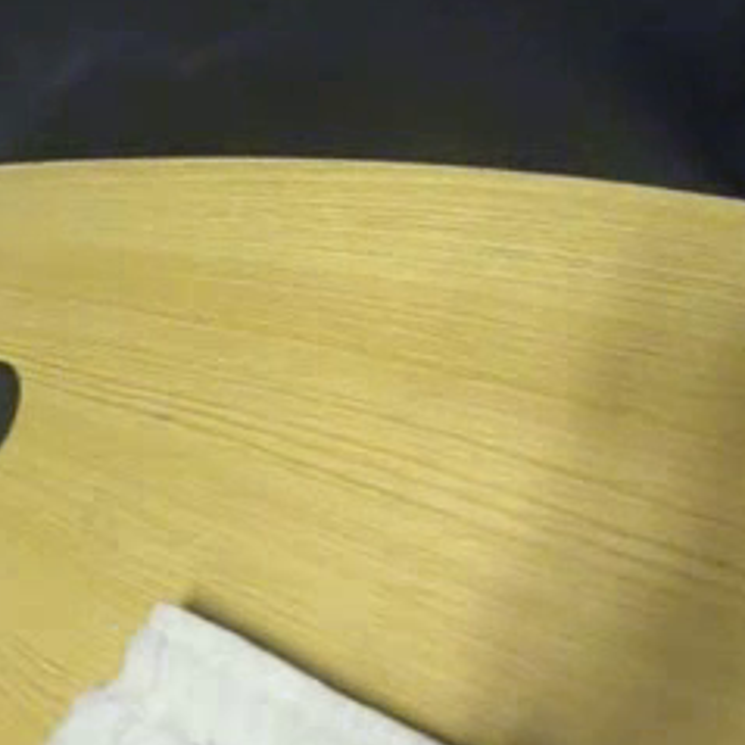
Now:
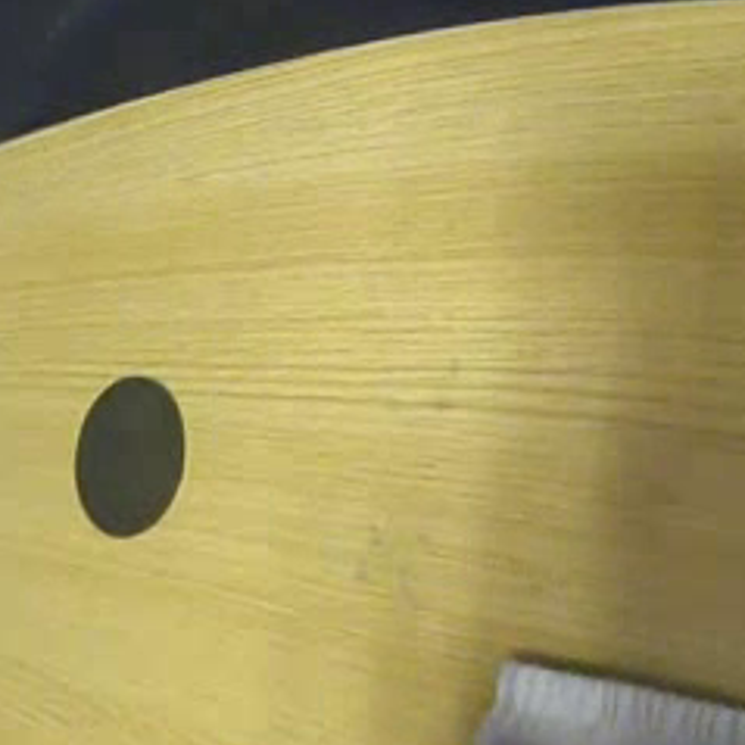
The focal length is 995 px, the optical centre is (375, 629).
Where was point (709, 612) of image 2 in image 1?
[276, 565]
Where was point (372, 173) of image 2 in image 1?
[193, 241]
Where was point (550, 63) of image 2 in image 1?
[325, 182]
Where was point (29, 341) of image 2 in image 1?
out of view
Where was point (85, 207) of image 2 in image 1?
[21, 225]
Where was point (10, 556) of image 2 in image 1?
out of view
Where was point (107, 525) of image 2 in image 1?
out of view
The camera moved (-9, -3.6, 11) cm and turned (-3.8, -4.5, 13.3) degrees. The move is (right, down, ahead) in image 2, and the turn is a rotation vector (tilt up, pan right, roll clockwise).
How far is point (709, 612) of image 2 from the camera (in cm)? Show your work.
Same point in image 1: (276, 565)
Lens distortion: too large to triangulate
Estimated depth ≈ 21.6 cm
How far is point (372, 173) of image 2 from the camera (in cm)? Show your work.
Same point in image 1: (193, 241)
Lens distortion: too large to triangulate
Estimated depth ≈ 27.1 cm
